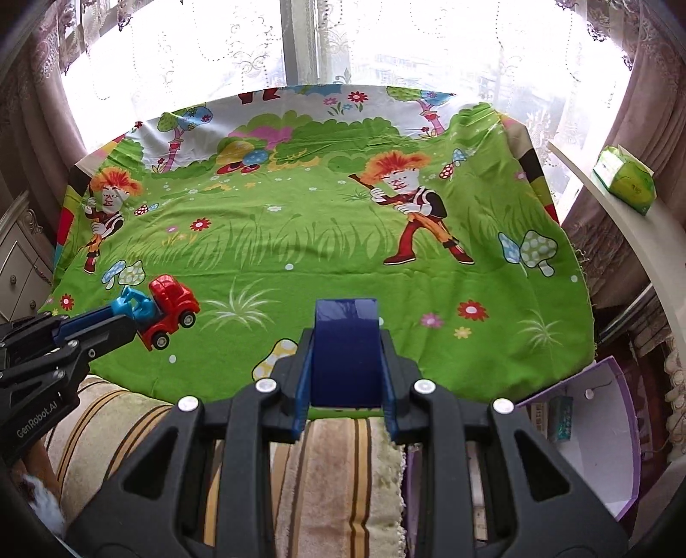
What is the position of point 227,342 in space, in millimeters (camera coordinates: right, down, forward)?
(-125, 79, 247)

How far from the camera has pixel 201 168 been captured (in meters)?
0.48

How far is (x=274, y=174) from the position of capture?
18.36 inches

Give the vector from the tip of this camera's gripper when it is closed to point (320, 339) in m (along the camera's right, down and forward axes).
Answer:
(-0.012, -0.006, -0.021)

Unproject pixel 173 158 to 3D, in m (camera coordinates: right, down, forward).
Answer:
(-0.406, -0.254, 0.483)

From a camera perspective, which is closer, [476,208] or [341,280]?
[341,280]

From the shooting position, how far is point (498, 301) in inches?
10.63

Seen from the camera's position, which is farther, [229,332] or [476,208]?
[476,208]

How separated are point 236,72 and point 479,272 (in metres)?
0.68

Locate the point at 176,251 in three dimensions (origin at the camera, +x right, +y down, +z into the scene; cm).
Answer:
(-25.7, -2.3, 33.6)

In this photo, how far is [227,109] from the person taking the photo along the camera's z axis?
0.51 m

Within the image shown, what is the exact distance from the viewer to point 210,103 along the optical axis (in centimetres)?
50.0

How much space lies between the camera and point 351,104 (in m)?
0.51

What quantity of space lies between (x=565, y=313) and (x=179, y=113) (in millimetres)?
880

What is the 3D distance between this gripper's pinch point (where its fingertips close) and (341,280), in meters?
0.17

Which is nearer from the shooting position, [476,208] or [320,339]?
[320,339]

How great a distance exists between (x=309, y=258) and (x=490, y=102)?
1.953 feet

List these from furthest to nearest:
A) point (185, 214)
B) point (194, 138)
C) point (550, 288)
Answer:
point (194, 138)
point (185, 214)
point (550, 288)

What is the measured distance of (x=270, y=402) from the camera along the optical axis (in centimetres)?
7.3

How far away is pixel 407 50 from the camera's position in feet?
1.49

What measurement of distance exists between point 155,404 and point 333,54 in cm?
70.9

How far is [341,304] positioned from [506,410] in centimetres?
8.1

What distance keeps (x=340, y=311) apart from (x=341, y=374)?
0.03 m

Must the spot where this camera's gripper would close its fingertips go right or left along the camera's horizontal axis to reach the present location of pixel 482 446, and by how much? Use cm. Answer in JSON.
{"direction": "right", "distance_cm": 4.0}

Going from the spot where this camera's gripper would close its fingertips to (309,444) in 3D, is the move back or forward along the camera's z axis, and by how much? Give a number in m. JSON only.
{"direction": "forward", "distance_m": 0.020}

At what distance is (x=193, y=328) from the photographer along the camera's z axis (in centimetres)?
25.6

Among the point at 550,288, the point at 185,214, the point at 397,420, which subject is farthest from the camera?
the point at 185,214
